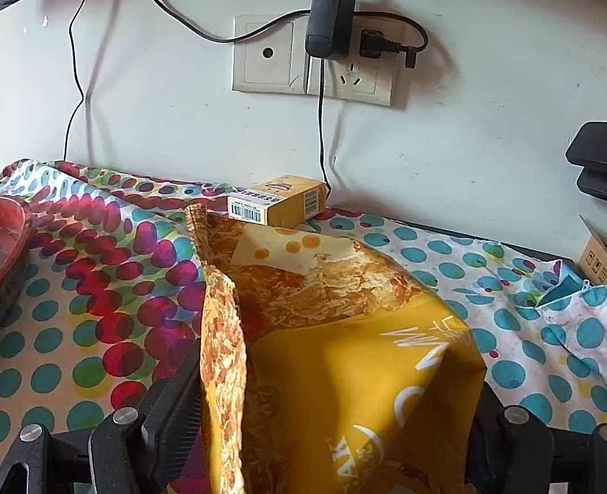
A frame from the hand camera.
viewer distance to the spot at pixel (165,375) - 0.184 m
the spot at pixel (502,426) z distance from camera - 0.066 m
the spot at pixel (121,26) distance from viewpoint - 0.345 m
Distance (the spot at pixel (587,294), the spot at pixel (121,26)) - 0.573 m
the spot at pixel (270,408)–the spot at pixel (502,426) distance - 0.056 m
the spot at pixel (384,420) depth estimate - 0.066 m
estimated depth of the spot at pixel (270,408) - 0.073 m
real distance the spot at pixel (165,375) to the spot at pixel (110,46) - 0.423 m
